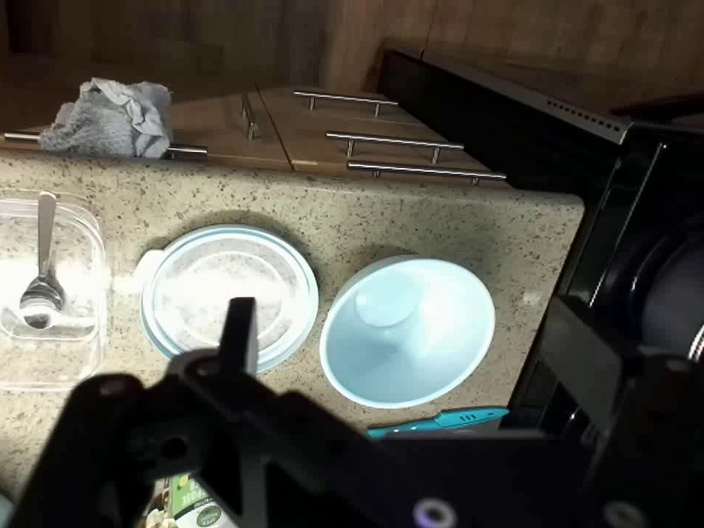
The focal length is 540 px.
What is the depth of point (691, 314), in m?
0.552
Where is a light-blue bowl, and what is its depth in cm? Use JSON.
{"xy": [407, 332], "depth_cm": 63.0}
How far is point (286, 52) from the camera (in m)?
1.275
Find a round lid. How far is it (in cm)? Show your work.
Position in the image: (224, 262)
Opposite edges: (146, 282), (316, 308)
Span in pixels = √((316 − 146)² + (308 − 282)²) = 172 px
Actual span ≈ 18.3 cm
Depth = focal length × actual span ÷ span in pixels = 540 × 18.3 ÷ 172 = 57.5 cm
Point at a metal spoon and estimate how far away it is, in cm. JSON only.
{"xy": [42, 299], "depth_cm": 52.5}
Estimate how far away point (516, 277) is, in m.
0.636
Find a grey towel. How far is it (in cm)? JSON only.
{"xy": [114, 123], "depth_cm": 56.0}
